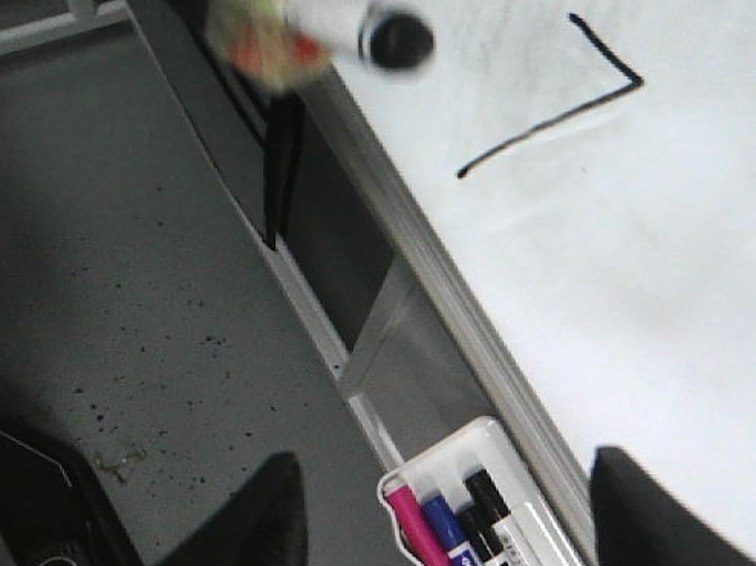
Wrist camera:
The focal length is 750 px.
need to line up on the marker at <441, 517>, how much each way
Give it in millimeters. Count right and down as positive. (-5, 203)
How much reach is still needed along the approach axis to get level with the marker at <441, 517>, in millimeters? 267
